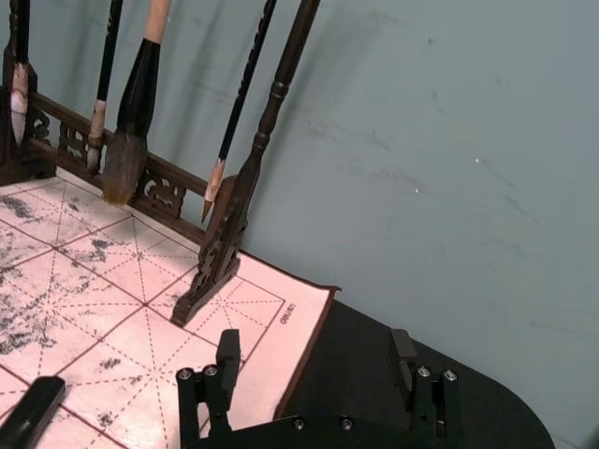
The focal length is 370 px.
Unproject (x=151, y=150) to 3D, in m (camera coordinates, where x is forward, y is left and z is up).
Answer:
(0.440, 0.175, 0.089)

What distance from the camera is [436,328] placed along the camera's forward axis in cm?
41.3

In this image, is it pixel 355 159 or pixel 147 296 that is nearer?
pixel 147 296

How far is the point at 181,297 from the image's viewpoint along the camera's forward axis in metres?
0.307

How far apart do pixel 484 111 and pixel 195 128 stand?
0.299m

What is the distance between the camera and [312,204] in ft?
1.336

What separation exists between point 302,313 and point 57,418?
0.721 feet

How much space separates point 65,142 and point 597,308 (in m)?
0.542

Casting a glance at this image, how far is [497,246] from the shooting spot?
14.56 inches

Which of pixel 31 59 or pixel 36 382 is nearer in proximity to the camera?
pixel 36 382

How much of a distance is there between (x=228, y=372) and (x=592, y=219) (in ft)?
1.200

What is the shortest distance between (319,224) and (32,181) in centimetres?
32.0

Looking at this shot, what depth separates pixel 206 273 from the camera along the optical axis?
31.2 cm

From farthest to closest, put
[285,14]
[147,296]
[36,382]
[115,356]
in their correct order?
[285,14] → [147,296] → [115,356] → [36,382]

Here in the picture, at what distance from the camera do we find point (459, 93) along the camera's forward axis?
0.336 metres

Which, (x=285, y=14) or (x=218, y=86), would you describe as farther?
(x=218, y=86)

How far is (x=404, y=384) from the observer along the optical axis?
0.143 meters

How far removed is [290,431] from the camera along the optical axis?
0.108 m

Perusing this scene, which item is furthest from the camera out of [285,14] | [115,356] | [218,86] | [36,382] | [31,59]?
[31,59]

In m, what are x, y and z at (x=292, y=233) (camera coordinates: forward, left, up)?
(0.423, 0.006, -0.010)

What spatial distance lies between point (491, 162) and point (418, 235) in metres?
0.099

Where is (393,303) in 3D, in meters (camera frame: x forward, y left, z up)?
(0.417, -0.109, -0.089)

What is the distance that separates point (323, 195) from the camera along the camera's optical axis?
1.315ft
